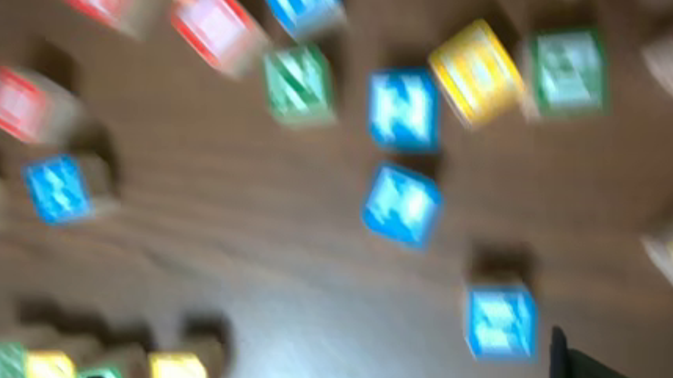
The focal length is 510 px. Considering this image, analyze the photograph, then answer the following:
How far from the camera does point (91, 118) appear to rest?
0.300m

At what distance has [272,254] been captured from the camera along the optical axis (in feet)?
0.956

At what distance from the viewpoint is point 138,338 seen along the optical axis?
30.7cm

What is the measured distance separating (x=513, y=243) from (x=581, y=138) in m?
0.063

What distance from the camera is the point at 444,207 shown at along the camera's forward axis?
0.908ft

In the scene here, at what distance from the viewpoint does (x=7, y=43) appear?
30.3cm

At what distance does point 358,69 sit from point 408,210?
0.272 ft

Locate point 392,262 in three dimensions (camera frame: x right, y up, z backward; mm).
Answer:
(31, -41, -282)

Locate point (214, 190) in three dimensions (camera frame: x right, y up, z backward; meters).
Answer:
(-0.071, -0.001, -0.293)

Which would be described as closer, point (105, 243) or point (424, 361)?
point (424, 361)

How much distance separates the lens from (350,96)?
0.279 meters

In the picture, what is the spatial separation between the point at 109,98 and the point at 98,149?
0.103 feet

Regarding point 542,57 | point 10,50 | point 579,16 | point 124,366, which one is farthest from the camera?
point 10,50

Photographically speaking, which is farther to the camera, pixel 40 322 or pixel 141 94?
pixel 40 322

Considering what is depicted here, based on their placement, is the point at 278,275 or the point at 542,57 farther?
the point at 278,275

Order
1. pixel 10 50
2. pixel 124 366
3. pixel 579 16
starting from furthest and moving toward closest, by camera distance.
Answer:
pixel 10 50
pixel 124 366
pixel 579 16

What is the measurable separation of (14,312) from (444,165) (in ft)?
0.938

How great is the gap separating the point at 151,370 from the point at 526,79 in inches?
10.44

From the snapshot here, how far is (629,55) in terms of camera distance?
260mm

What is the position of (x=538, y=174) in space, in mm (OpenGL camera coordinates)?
(105, 7, -269)

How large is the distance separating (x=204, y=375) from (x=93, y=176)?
129 millimetres

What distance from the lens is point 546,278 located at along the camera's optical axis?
0.894ft

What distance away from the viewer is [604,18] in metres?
0.260
